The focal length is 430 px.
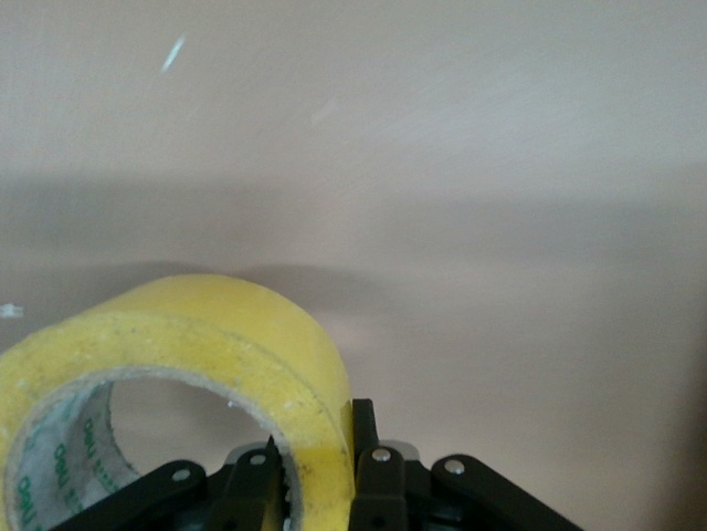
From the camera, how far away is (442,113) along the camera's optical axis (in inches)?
7.62

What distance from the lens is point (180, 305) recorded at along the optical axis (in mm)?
110

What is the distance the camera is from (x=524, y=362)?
229mm

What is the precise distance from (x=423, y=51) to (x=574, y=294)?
144 mm

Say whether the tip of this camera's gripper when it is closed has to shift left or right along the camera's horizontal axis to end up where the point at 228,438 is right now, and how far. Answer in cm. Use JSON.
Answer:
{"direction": "left", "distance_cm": 5.4}

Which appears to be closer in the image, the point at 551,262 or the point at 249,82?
the point at 249,82

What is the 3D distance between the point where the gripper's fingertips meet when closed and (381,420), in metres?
0.069

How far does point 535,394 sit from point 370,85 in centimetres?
18.2

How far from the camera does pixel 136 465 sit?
210mm

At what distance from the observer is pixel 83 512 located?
96mm

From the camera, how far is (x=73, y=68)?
0.170m

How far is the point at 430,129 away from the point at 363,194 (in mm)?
42

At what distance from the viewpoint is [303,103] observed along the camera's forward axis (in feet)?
0.606

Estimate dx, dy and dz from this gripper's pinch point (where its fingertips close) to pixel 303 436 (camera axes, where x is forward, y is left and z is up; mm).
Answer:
(-52, 3, 15)

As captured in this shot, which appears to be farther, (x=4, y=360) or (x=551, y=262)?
(x=551, y=262)

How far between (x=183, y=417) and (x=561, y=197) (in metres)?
0.216

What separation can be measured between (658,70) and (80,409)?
0.281 metres

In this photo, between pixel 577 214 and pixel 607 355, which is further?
pixel 607 355

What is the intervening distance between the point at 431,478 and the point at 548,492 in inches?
7.31

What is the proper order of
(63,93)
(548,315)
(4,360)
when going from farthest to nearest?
1. (548,315)
2. (63,93)
3. (4,360)

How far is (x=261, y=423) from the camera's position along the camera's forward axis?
0.111 meters

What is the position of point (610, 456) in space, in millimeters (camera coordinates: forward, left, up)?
(251, -150, -112)

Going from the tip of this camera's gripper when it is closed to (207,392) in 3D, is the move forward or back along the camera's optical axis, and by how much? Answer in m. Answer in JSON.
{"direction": "forward", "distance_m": 0.043}

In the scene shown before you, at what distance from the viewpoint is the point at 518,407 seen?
23.5 centimetres

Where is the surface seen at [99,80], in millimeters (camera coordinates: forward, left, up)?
(172, 104, 76)

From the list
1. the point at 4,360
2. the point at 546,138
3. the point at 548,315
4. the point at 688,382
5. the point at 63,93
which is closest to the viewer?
the point at 4,360

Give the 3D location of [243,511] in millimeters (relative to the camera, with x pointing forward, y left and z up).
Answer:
(89, 24, -51)
